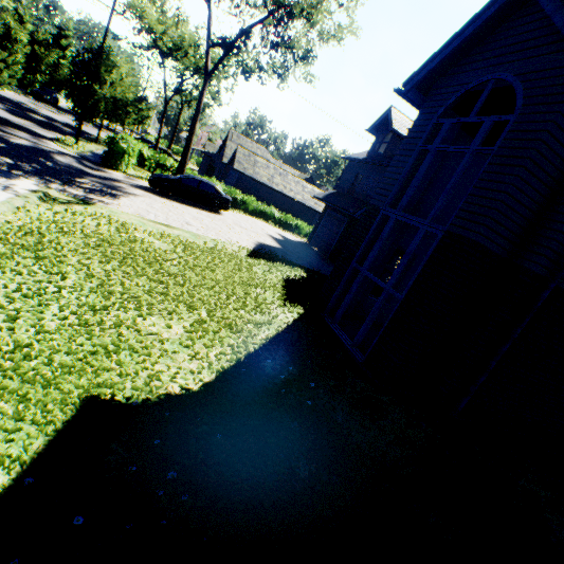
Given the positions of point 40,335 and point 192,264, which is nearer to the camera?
point 40,335

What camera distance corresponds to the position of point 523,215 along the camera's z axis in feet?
21.9

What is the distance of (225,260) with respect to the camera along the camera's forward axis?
12765 millimetres

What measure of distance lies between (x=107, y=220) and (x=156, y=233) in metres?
1.61

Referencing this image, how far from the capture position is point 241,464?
4.19 metres

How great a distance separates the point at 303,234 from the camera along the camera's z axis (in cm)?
3605

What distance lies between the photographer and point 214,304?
842 cm

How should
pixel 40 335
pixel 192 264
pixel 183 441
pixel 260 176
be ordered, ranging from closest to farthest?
1. pixel 183 441
2. pixel 40 335
3. pixel 192 264
4. pixel 260 176

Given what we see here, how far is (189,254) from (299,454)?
815 centimetres

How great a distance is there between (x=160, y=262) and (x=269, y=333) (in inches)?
151

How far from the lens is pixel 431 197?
1116 centimetres

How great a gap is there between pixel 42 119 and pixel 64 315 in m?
31.2

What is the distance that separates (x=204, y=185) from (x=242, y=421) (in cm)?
1791

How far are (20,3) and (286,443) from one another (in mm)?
76899

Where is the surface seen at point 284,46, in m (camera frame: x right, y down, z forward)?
(0.13, -16.36, 24.13)

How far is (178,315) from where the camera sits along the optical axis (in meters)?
7.42

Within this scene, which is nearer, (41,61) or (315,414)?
(315,414)

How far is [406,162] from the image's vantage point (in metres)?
9.29

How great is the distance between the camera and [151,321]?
22.7ft

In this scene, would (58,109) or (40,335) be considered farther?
(58,109)

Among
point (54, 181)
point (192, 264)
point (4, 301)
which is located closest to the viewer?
point (4, 301)

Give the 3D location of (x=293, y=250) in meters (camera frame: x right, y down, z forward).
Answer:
(0.66, -1.81, 19.77)

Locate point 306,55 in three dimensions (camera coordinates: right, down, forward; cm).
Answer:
(163, -1524, 2341)
